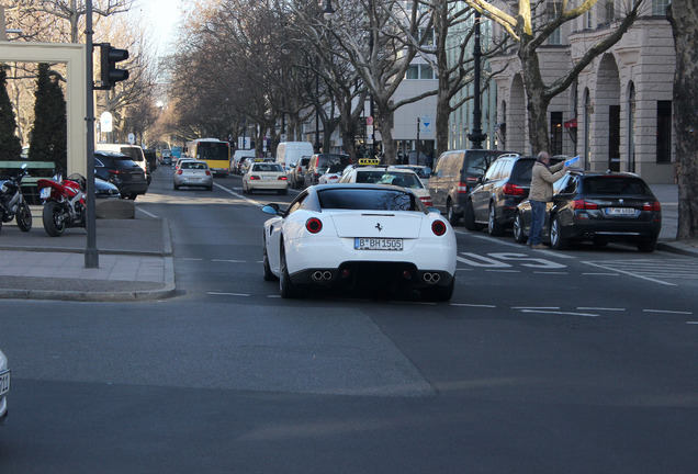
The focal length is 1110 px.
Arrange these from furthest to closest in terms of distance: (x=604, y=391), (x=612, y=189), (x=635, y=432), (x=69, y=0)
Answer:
(x=69, y=0) → (x=612, y=189) → (x=604, y=391) → (x=635, y=432)

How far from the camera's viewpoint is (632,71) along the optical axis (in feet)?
150

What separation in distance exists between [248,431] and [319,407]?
2.50ft

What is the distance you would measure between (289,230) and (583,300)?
3521mm

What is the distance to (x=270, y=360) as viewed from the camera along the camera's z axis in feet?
27.8

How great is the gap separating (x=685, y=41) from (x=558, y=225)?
4.11m

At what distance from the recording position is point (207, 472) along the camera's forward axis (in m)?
5.35

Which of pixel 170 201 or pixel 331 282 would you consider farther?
pixel 170 201

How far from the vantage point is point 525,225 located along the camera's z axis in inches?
859

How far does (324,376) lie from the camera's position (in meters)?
7.84

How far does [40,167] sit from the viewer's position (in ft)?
75.4

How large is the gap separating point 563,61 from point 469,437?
51.7 meters

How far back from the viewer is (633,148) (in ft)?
152

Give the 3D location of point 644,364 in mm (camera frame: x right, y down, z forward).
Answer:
(2280, 985, 8562)

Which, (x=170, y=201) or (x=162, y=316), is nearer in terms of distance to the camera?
(x=162, y=316)

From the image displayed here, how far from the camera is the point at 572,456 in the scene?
572 centimetres

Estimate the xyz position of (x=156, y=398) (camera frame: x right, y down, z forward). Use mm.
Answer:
(-1224, 1028, 7059)

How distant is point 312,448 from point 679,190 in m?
17.2

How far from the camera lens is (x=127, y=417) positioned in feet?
21.4

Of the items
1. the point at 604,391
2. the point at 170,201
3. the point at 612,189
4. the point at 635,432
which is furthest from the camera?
the point at 170,201

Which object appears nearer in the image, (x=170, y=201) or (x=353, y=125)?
(x=170, y=201)

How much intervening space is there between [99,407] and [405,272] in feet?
17.5

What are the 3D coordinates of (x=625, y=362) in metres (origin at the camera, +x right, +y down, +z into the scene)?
(2.15, 0.98, 8.64)
